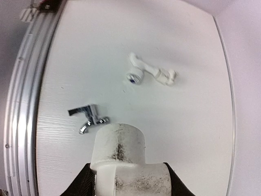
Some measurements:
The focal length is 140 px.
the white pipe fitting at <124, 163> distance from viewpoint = 7 centimeters
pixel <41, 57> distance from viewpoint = 33 centimeters
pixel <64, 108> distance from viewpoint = 33 centimeters
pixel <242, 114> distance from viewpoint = 47 centimeters
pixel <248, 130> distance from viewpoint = 43 centimeters
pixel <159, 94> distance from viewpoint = 40 centimeters
